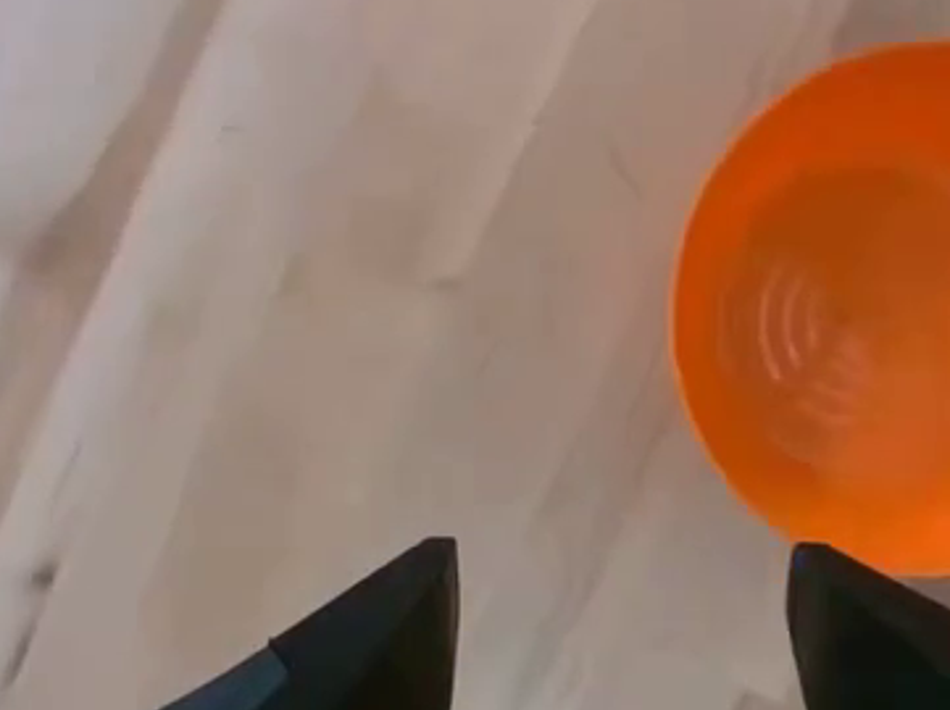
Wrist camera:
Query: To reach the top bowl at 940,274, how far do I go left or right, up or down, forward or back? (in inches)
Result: You'd move 3.7 inches right, 0.7 inches up and 5.5 inches forward.
